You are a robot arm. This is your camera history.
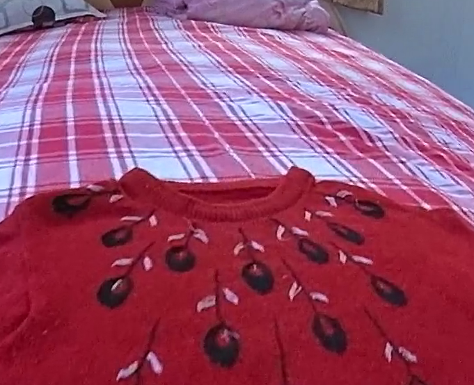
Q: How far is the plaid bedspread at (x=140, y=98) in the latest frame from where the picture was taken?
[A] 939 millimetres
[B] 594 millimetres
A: B
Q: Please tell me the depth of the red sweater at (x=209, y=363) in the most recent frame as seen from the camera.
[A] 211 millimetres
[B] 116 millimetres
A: A
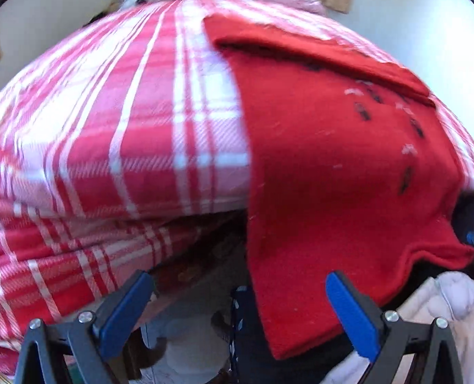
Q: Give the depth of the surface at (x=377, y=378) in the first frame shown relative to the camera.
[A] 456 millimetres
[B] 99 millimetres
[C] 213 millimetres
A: C
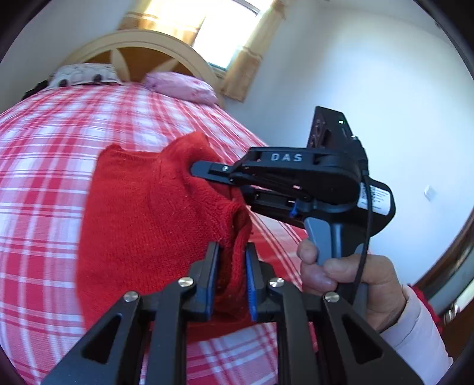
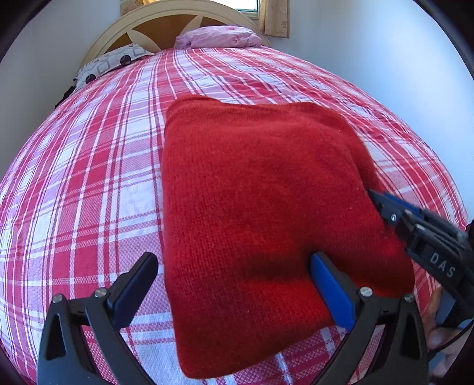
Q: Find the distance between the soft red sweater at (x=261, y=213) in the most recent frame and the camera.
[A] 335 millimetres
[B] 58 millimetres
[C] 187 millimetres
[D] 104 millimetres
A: D
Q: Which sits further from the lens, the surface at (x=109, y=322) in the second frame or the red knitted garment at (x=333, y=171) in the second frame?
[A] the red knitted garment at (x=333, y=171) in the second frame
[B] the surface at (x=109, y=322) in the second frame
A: A
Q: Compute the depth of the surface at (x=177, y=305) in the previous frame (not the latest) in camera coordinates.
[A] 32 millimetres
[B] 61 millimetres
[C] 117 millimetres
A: B
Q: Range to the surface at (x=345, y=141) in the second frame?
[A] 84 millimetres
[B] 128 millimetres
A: B
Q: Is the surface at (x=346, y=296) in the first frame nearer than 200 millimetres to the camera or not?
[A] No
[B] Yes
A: A
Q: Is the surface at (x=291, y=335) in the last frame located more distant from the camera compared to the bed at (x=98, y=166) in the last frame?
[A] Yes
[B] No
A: B
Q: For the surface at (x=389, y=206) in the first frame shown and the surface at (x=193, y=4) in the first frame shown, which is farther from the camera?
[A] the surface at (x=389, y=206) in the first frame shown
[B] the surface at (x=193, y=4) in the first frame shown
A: B
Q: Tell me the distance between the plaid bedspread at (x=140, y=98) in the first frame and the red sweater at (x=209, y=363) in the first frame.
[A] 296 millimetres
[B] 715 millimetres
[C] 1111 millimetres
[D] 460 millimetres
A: D
